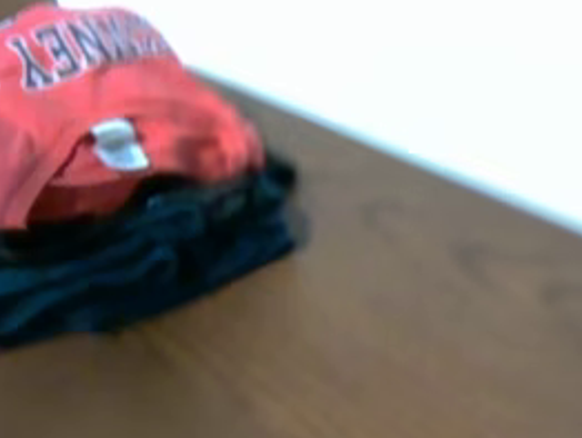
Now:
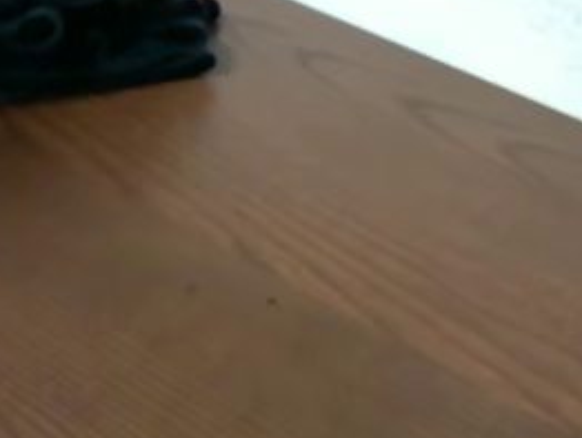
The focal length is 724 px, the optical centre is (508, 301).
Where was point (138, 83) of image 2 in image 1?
[237, 277]
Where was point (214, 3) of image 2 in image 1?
[291, 167]
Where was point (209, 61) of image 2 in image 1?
[291, 245]
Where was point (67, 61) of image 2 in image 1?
[182, 278]
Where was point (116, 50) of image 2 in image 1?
[218, 256]
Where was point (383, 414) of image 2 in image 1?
out of view
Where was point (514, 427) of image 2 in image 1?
out of view
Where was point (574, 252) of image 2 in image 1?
out of view
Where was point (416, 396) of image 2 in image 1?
out of view
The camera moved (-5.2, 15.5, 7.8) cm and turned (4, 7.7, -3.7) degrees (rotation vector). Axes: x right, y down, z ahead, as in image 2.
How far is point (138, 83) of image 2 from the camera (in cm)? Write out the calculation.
Same point in image 1: (237, 277)
Lens distortion: small
With the camera's turn undone = (237, 277) rotated by (-4, -7.7, 3.7) degrees = (120, 306)
Disparity in y = 306 - 83 = 223 px
Pixels from centre = 306 - 301 = 5 px
Depth = (focal length * move down - pixels from centre * move ahead) / disparity = (724 * 15.5 - 5 * 7.8) / 223 = (11222 - 39) / 223 = 11183 / 223 = 50.1 cm
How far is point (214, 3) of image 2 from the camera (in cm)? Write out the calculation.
Same point in image 1: (291, 167)
Lens distortion: small
With the camera's turn undone = (291, 167) rotated by (-4, -7.7, 3.7) degrees = (191, 196)
Disparity in y = 196 - 3 = 193 px
Pixels from centre = 196 - 301 = -105 px
Depth = (focal length * move down - pixels from centre * move ahead) / disparity = (724 * 15.5 - (-105) * 7.8) / 193 = (11222 - (-819)) / 193 = 12041 / 193 = 62.4 cm
